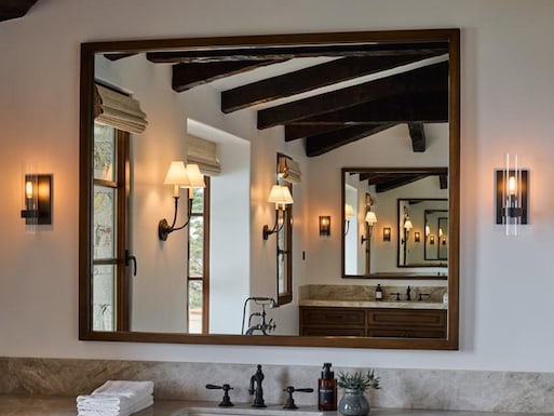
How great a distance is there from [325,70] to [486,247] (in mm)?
904

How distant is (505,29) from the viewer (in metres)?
3.19

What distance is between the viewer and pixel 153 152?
3.41 m

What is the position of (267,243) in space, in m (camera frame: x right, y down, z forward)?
(-0.04, 0.14, 3.35)

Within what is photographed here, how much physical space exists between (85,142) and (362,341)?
4.38 ft

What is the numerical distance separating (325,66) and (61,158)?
3.68 ft

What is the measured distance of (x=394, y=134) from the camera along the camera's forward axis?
3285mm

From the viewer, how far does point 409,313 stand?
322 centimetres

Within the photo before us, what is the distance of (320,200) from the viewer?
3.35 metres

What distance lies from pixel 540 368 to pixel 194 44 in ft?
5.82

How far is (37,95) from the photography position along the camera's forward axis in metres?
3.53

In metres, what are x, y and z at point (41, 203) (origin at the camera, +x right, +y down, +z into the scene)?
(-0.95, -0.02, 3.50)

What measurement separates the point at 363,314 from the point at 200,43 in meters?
1.22

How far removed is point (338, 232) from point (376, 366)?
524 millimetres

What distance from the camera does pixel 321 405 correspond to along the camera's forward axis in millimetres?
3171

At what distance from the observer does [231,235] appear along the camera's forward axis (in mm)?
3388

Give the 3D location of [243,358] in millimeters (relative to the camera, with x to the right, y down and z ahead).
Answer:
(-129, 577, 3335)

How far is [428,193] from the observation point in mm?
3216
